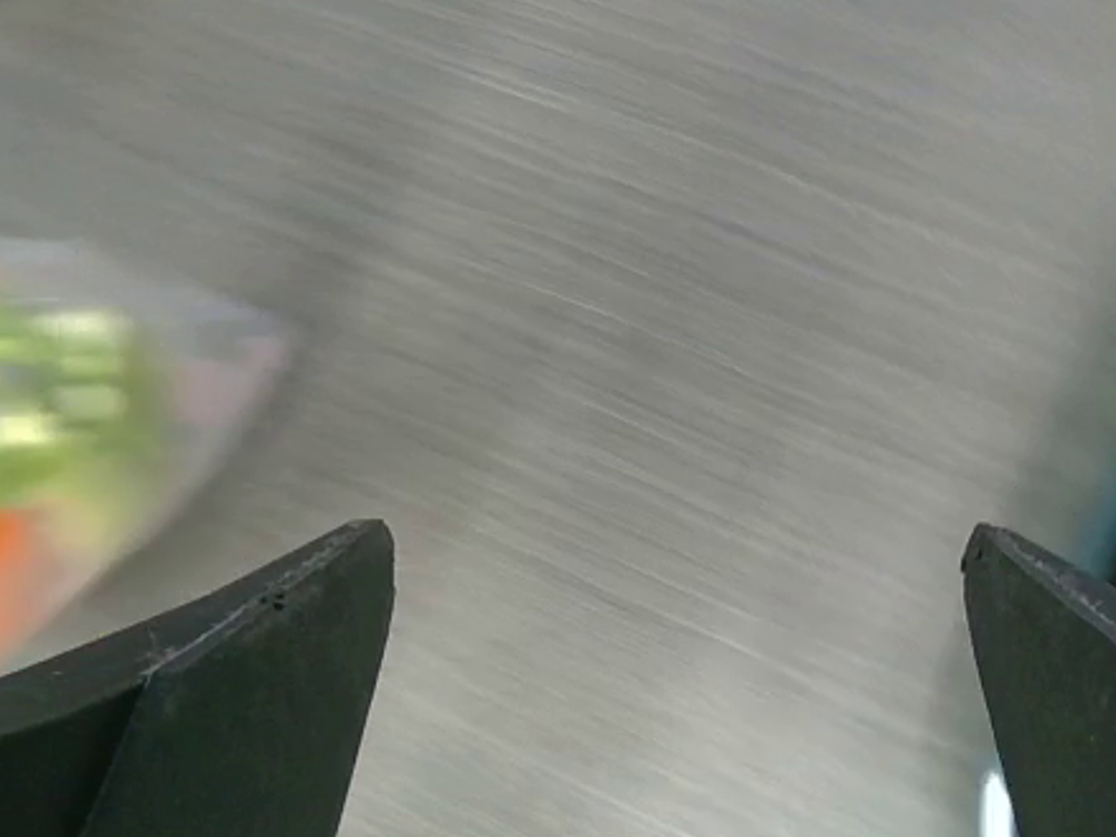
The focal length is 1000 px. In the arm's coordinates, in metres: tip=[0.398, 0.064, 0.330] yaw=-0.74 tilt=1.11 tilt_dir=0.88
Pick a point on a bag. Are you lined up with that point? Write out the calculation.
Bag: at (57, 390)
Spot straight below the gripper: (763, 624)
Gap right in the image ≈ -0.172 m
Gap up in the image ≈ 0.050 m
Image right, in the arm's axes = (cos(yaw), sin(yaw)) = (cos(-0.74), sin(-0.74)) = (0.738, -0.674)
Image up, in the arm's axes = (-sin(yaw), cos(yaw)) = (0.674, 0.738)
Move = gap right × image right + gap up × image up = -0.172 × (0.738, -0.674) + 0.050 × (0.674, 0.738) = (-0.093, 0.153) m
Target = tip + move = (0.398, 0.064) + (-0.093, 0.153) = (0.305, 0.217) m
Length of the move = √((-0.093)² + 0.153²) = 0.179 m
Lined up (within 0.02 m)? 0.179 ≥ 0.02, so no
